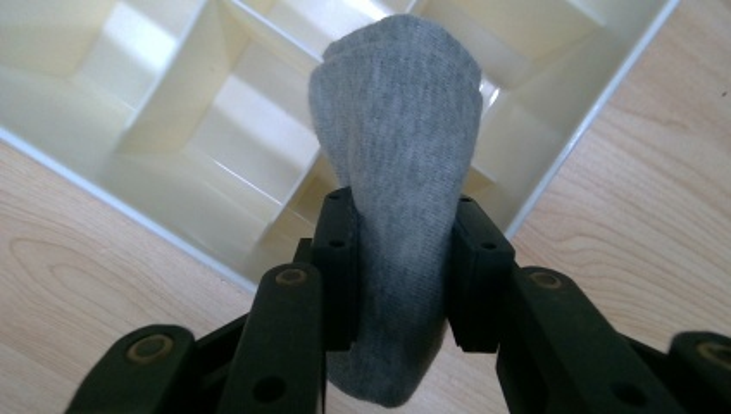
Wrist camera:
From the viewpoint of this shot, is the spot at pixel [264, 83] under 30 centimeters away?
Yes.
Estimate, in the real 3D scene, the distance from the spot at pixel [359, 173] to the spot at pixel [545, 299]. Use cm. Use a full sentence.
The estimated distance from the spot at pixel [545, 299] to the spot at pixel [359, 173] is 4.5 centimeters.
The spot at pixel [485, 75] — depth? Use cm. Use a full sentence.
Seen from the camera, the spot at pixel [485, 75] lies at a depth of 17.4 centimeters.
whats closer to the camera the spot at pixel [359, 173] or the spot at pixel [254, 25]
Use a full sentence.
In the comparison between the spot at pixel [359, 173] and the spot at pixel [254, 25], the closer to the camera is the spot at pixel [359, 173].
